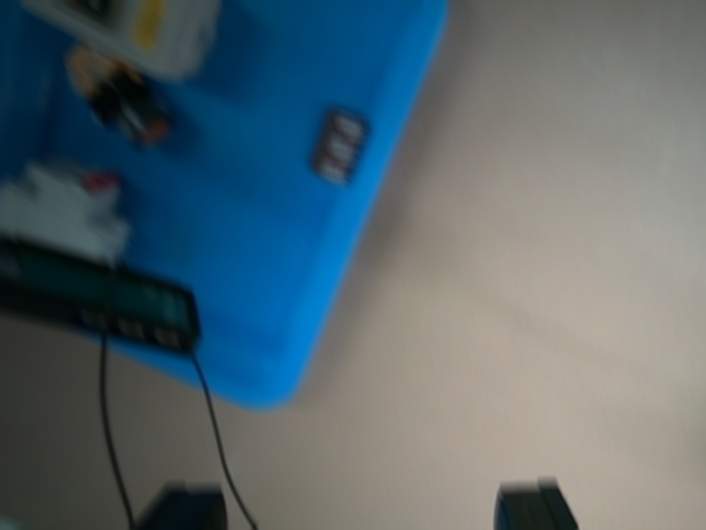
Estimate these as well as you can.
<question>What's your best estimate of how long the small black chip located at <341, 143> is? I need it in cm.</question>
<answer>Best guess, 4.4 cm.</answer>
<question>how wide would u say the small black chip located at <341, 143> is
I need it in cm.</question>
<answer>Probably around 2.8 cm.</answer>
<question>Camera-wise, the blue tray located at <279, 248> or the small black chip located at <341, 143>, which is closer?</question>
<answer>The small black chip is in front.</answer>
